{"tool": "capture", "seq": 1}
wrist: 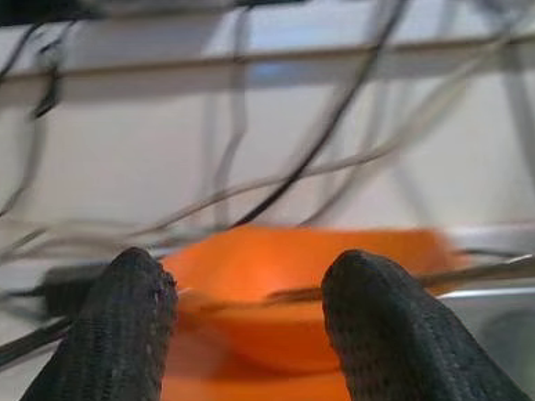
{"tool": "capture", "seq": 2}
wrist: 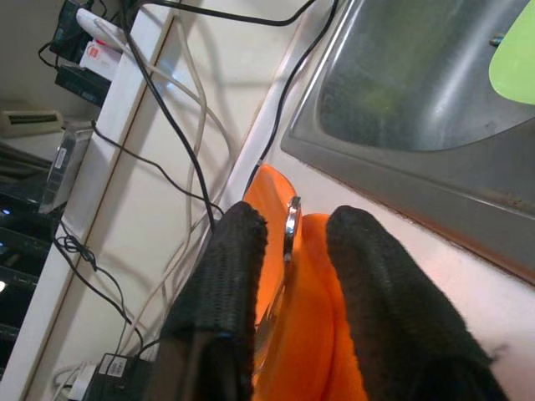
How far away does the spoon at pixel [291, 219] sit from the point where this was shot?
11.3 cm
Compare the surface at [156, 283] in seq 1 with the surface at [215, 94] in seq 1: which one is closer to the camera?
The surface at [156, 283] in seq 1
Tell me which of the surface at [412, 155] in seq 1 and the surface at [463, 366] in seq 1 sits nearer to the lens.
The surface at [463, 366] in seq 1
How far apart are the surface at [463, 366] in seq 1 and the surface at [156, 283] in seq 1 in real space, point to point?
4.5 cm
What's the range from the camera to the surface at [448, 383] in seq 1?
6.5 cm
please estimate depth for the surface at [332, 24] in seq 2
47.8 cm
